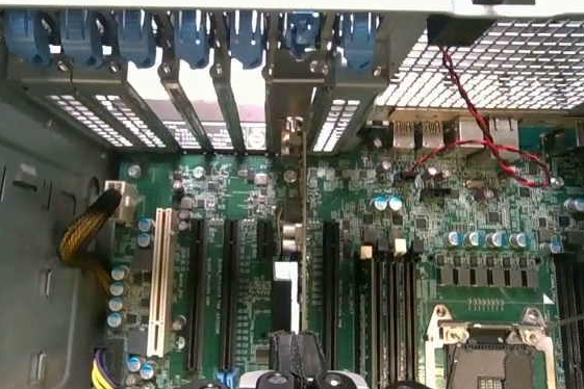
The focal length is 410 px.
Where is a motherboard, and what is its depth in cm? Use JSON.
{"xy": [425, 280], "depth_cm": 25.2}
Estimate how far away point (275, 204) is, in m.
0.261
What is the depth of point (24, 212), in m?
0.179
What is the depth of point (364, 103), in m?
0.175
